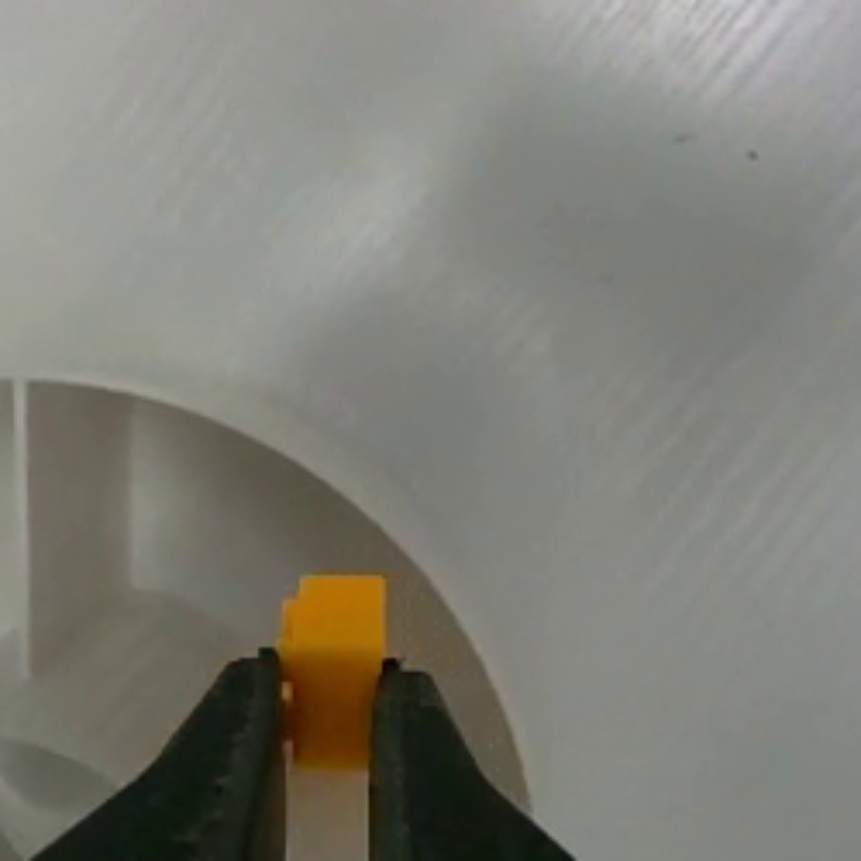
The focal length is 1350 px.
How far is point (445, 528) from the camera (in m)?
0.278
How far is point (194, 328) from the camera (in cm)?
27.4
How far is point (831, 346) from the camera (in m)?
0.273
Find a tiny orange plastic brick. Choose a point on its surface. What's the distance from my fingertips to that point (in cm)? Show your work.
Where the fingertips would meet: at (334, 693), depth ≈ 14.9 cm
Tiny orange plastic brick: at (332, 645), depth ≈ 14.0 cm
Ahead = object depth - fingertip depth = 14.0 - 14.9 = -0.9 cm
Right of the fingertips ≈ 0.0 cm
Down from the fingertips ≈ -0.6 cm
Total distance = √(ahead² + right² + down²) = √((-0.9)² + 0.0² + (-0.6)²) = 1.1 cm
